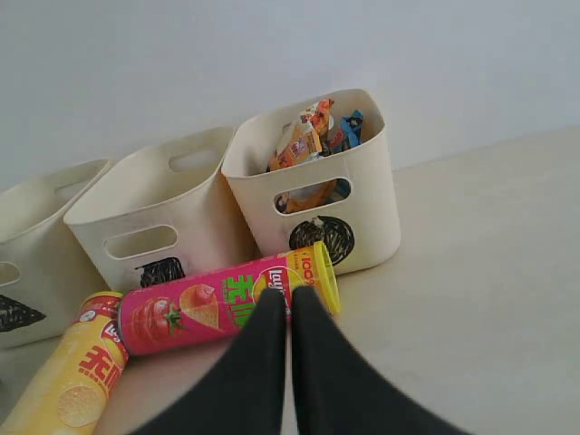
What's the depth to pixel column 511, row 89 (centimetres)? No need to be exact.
61cm

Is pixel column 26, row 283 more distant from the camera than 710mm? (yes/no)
no

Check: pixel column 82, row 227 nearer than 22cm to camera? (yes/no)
no

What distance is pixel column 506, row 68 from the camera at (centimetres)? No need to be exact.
60cm

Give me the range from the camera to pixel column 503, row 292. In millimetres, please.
400mm

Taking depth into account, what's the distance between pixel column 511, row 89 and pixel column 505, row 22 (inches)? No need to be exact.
4in

